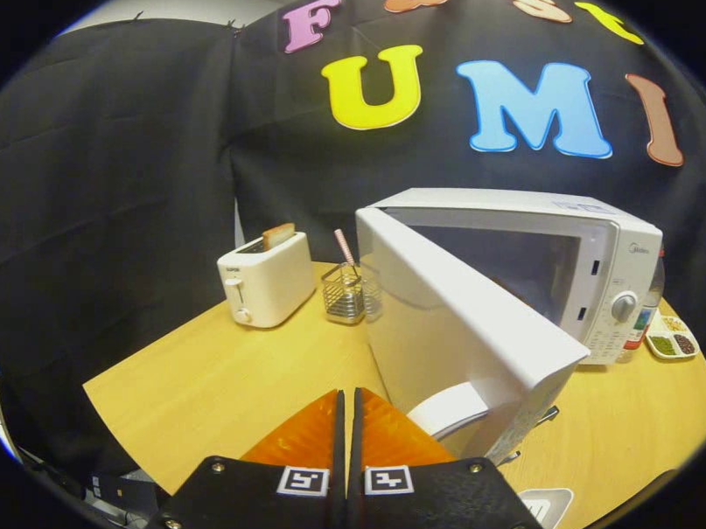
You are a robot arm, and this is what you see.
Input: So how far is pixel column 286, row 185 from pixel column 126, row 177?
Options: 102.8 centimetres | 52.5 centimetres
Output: 52.5 centimetres
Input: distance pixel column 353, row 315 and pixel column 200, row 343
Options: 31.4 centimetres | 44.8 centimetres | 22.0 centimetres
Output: 31.4 centimetres
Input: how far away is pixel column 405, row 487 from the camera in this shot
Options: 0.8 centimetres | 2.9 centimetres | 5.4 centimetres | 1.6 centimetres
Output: 5.4 centimetres
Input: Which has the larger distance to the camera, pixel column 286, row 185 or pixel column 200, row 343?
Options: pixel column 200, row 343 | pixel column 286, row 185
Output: pixel column 286, row 185
